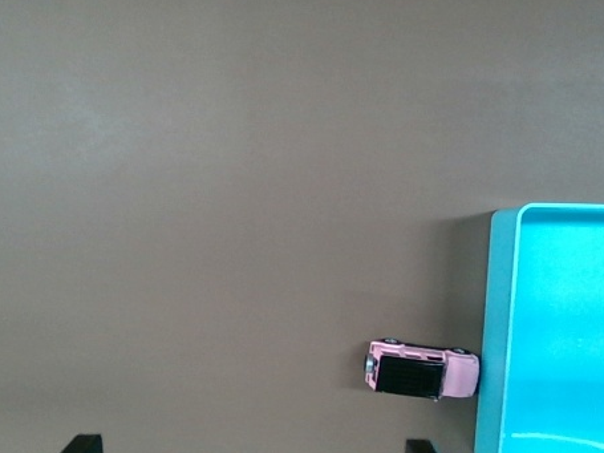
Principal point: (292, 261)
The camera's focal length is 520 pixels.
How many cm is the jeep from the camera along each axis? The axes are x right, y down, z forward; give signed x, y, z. (13.9, 11.8, 55.3)
